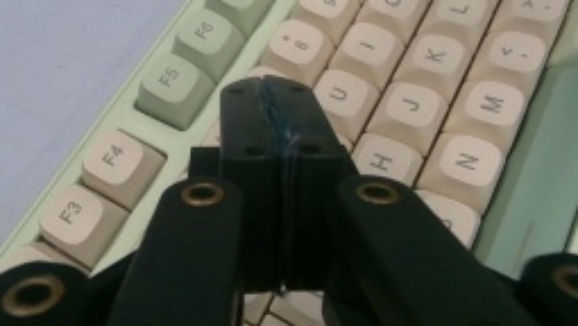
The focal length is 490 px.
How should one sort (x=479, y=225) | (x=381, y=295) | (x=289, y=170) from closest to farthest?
(x=381, y=295)
(x=289, y=170)
(x=479, y=225)

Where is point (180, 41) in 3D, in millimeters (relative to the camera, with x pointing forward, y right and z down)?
(145, -33, -37)

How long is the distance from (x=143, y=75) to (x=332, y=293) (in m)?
0.089

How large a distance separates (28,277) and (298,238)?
1.65 inches

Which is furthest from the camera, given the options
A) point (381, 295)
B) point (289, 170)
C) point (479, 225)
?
point (479, 225)

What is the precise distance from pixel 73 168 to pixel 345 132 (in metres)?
0.077

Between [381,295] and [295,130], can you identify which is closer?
[381,295]

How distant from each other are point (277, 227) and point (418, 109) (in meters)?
0.069

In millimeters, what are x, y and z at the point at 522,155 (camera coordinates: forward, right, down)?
(134, 60, -2)

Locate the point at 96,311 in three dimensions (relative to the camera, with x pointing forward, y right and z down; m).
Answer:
(0.060, -0.024, 0.019)

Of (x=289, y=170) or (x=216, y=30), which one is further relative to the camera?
(x=216, y=30)

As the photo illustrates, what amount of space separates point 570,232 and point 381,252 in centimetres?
8.9

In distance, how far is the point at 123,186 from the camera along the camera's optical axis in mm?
129

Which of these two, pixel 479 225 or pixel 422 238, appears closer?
pixel 422 238

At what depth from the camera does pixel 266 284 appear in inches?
3.48

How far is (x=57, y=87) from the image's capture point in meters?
0.193

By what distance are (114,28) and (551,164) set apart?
170mm

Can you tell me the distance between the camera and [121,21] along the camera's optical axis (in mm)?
206

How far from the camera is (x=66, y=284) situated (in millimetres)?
60

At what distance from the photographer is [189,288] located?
0.056 meters

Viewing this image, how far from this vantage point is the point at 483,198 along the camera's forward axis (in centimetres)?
12.8

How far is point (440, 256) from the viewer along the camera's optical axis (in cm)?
6.3

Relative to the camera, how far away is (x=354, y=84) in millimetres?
143
